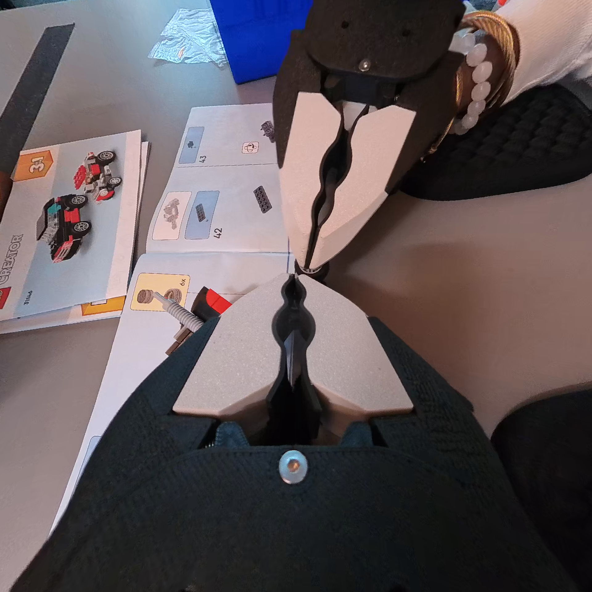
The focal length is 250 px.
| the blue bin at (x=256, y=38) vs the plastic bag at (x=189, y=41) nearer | the blue bin |
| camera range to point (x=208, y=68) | 31 cm |
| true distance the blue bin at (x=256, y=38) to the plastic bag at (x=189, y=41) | 16 cm |
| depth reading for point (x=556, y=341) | 16 cm |
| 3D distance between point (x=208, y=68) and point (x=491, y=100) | 32 cm |
